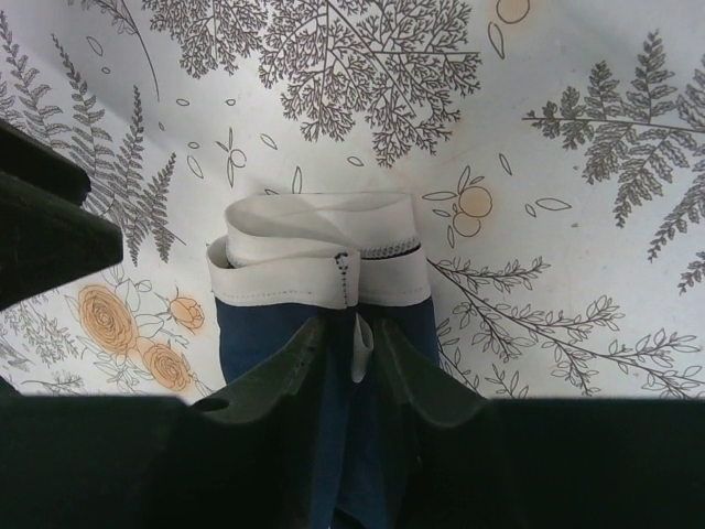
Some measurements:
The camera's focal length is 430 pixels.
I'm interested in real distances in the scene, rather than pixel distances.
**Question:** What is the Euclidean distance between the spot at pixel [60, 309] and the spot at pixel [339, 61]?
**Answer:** Best guess: 8.0 inches.

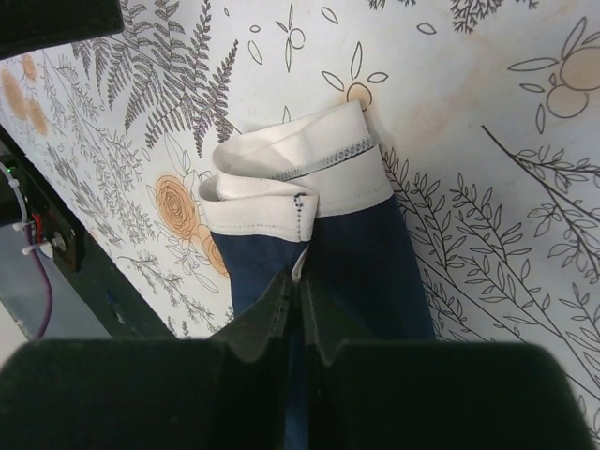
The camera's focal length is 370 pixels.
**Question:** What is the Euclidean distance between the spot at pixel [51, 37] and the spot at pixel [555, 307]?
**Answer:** Best guess: 6.5 inches.

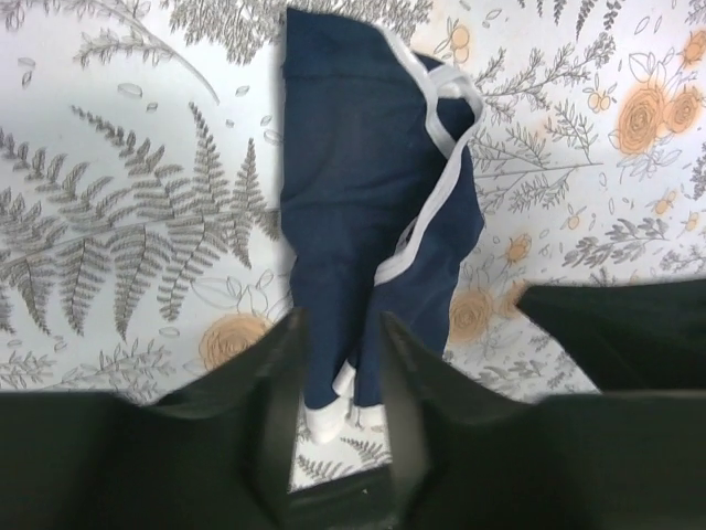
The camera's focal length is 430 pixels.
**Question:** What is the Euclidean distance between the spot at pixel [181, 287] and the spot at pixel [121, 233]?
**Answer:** Best guess: 1.4 inches.

